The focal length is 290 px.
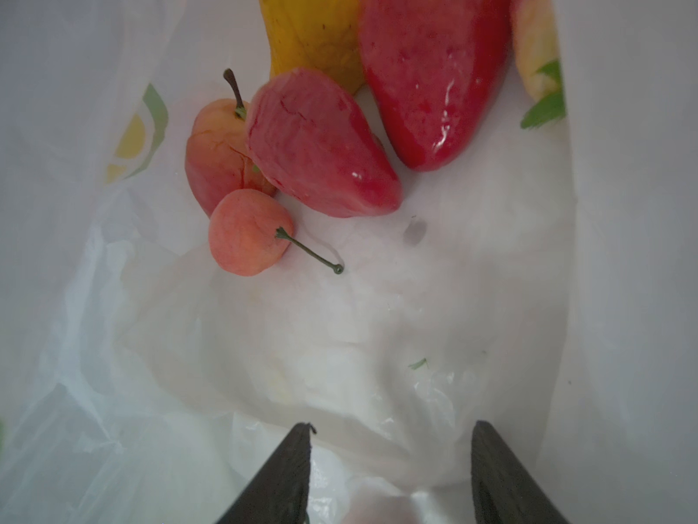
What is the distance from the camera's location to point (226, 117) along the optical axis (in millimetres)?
157

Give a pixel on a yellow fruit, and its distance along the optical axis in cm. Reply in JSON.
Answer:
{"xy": [317, 36], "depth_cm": 11.9}

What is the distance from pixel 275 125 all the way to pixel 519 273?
0.098m

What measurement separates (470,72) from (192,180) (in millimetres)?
141

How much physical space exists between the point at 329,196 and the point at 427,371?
2.86 inches

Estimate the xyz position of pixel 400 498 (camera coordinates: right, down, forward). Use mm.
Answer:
(19, 80, 105)

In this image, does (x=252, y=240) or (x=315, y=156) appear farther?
(x=252, y=240)

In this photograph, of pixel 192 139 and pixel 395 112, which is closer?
pixel 395 112

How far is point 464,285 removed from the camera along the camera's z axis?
10.7 cm

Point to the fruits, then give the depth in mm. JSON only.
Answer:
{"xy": [216, 154], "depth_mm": 154}

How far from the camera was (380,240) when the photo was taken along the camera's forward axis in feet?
0.428

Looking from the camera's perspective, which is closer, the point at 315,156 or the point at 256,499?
the point at 256,499

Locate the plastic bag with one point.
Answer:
(72, 362)

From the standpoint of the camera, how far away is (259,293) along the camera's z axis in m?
0.159

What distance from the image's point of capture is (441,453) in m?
0.101

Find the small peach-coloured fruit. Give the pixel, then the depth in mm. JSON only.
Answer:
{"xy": [248, 233], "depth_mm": 138}

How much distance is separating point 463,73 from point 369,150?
0.121 ft

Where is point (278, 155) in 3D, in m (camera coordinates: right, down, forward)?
(-0.026, -0.037, 0.111)

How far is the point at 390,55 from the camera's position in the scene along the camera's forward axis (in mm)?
100

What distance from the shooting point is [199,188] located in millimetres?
160

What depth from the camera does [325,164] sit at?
106 mm
